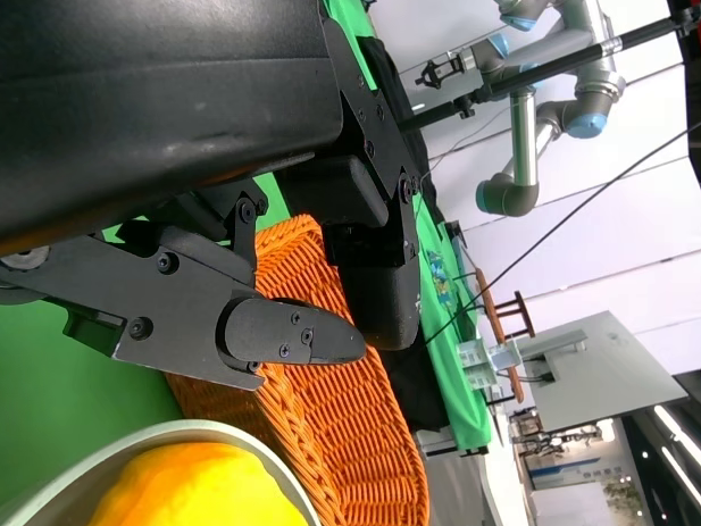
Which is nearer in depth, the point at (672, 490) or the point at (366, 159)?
point at (366, 159)
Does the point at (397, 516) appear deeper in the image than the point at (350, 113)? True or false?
true
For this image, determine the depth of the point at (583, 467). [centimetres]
427
